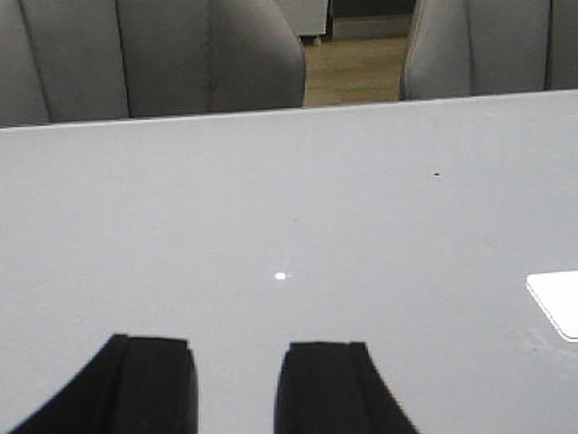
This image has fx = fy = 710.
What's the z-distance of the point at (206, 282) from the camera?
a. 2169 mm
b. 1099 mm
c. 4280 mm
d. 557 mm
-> d.
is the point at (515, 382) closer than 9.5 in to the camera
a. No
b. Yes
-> a.
